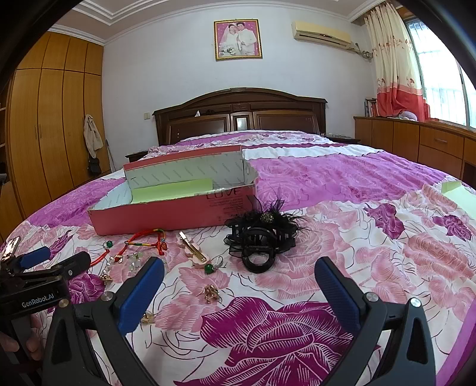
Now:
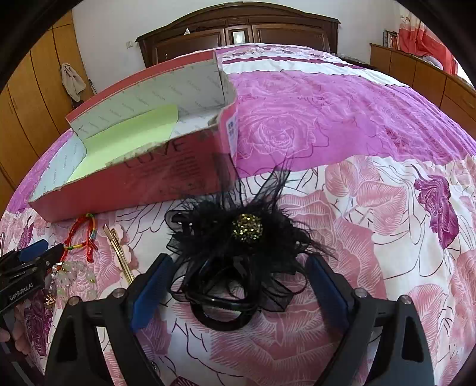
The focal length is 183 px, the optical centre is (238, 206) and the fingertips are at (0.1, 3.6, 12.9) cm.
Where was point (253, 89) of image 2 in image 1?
[260, 173]
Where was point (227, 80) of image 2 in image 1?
[249, 166]
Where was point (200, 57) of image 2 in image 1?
[231, 148]
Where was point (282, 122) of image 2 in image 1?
[281, 190]
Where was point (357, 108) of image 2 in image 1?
[330, 179]
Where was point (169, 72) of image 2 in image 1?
[211, 155]
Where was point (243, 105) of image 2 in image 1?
[258, 183]
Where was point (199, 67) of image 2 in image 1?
[230, 155]
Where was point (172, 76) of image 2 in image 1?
[212, 158]
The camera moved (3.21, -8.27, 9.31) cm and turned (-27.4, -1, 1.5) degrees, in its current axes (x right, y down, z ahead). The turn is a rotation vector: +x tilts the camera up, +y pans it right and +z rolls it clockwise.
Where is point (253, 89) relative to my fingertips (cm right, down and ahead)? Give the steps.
In image 1: (260, 173)
Lens distortion: too large to triangulate
Depth: about 25.3 cm
Right of the camera: about 2.4 cm
Down from the camera: about -19.0 cm
From the fingertips = (right, down, depth) - fingertips = (2.4, -19.0, 25.3) - (0.1, 3.6, 12.9) = (2.3, -22.6, 12.4) cm
Would the fingertips close on that exact spot? no
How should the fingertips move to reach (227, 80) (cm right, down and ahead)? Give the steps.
In image 1: (249, 166)
Lens distortion: too large to triangulate
Depth: about 16.4 cm
Right of the camera: about -1.1 cm
Down from the camera: about -13.6 cm
From the fingertips = (right, down, depth) - fingertips = (-1.1, -13.6, 16.4) - (0.1, 3.6, 12.9) = (-1.2, -17.2, 3.5) cm
Would the fingertips close on that exact spot? no
